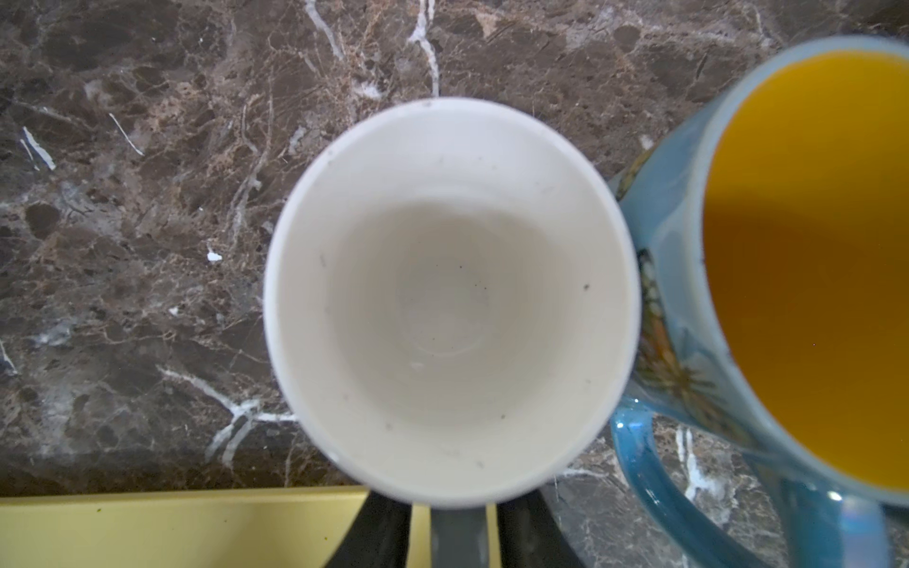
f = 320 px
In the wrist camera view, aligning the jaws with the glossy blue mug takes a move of 2.0 inches right and 1.5 inches up.
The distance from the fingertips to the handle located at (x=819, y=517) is 3.3 inches.
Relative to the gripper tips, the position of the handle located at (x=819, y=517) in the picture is lower.
